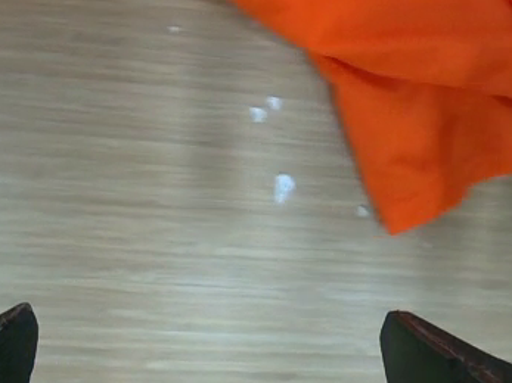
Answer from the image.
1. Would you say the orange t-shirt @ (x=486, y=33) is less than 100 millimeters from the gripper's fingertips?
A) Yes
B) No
B) No
